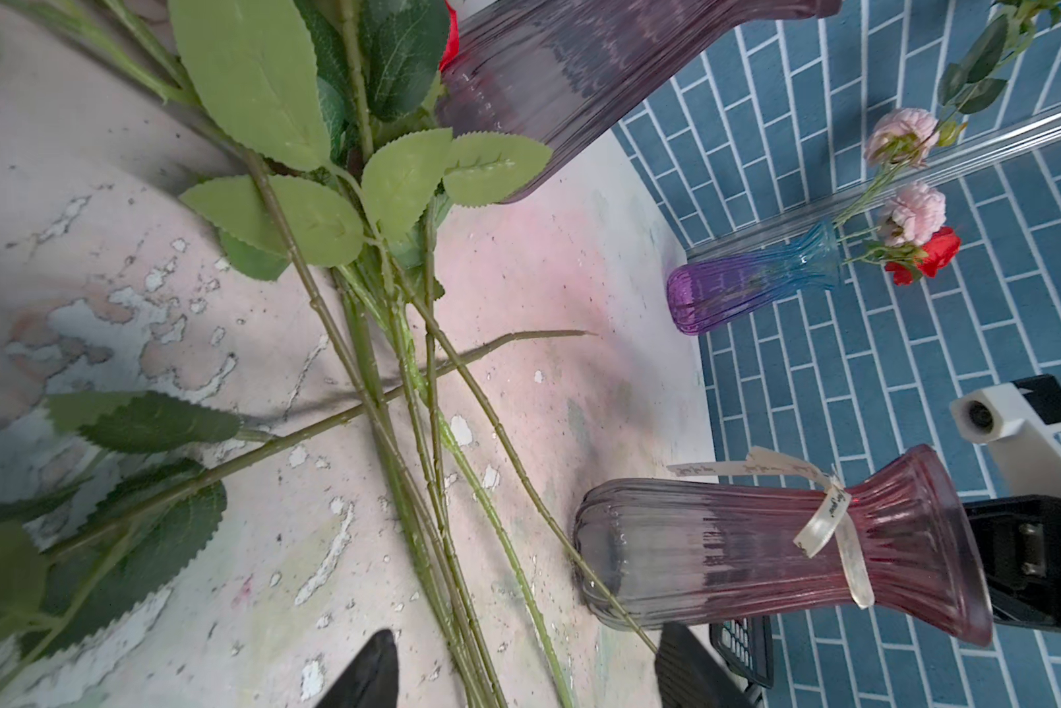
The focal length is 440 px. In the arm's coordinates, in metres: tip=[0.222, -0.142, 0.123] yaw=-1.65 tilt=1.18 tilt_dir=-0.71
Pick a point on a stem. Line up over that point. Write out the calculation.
Stem: pixel (428, 317)
Where the gripper would land: (249, 621)
Error right in the image ≈ 0.035 m
Error up in the image ≈ 0.117 m
Image right, in the arm's axes = (cos(yaw), sin(yaw)) = (cos(-1.65), sin(-1.65)) = (-0.079, -0.997)
Image up, in the arm's axes = (-sin(yaw), cos(yaw)) = (0.997, -0.079)
Move = error right * image right + error up * image up = 0.035 * (-0.079, -0.997) + 0.117 * (0.997, -0.079) = (0.114, -0.044) m
New position = tip + move = (0.222, -0.142) + (0.114, -0.044) = (0.336, -0.186) m
Length of the move = sqrt(0.114^2 + (-0.044)^2) = 0.122 m
Lined up before the move (within 0.02 m)? 0.122 >= 0.02, so no
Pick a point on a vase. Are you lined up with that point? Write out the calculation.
Vase: pixel (568, 50)
Where the gripper would land: (249, 621)
Error right in the image ≈ 0.057 m
Error up in the image ≈ 0.258 m
Image right, in the arm's axes = (cos(yaw), sin(yaw)) = (cos(-1.65), sin(-1.65)) = (-0.079, -0.997)
Image up, in the arm's axes = (-sin(yaw), cos(yaw)) = (0.997, -0.079)
Move = error right * image right + error up * image up = 0.057 * (-0.079, -0.997) + 0.258 * (0.997, -0.079) = (0.253, -0.077) m
New position = tip + move = (0.222, -0.142) + (0.253, -0.077) = (0.475, -0.219) m
Length of the move = sqrt(0.253^2 + (-0.077)^2) = 0.264 m
Lined up (within 0.02 m)? 0.264 >= 0.02, so no
